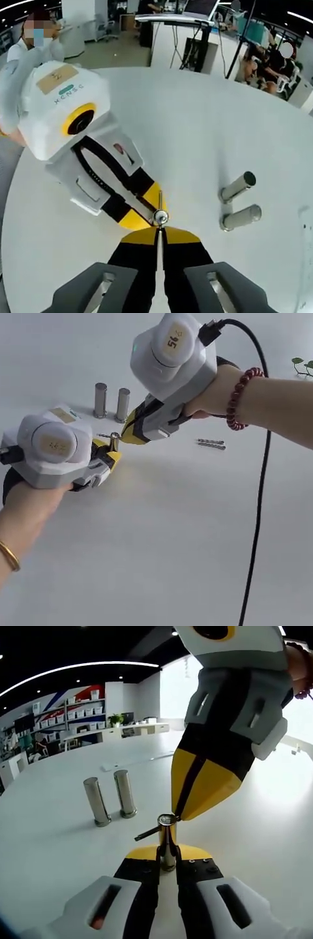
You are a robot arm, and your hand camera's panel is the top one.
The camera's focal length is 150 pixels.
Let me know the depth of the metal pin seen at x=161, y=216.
0.128 m.
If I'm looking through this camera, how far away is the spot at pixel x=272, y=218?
0.180 m.
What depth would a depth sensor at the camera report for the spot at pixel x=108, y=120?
0.137 m.
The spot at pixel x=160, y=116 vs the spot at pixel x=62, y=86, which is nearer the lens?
The spot at pixel x=62, y=86.
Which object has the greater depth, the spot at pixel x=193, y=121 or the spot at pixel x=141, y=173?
The spot at pixel x=193, y=121.
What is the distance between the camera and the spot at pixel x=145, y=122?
0.264 m.
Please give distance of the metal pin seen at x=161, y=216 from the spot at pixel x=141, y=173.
0.046 m.
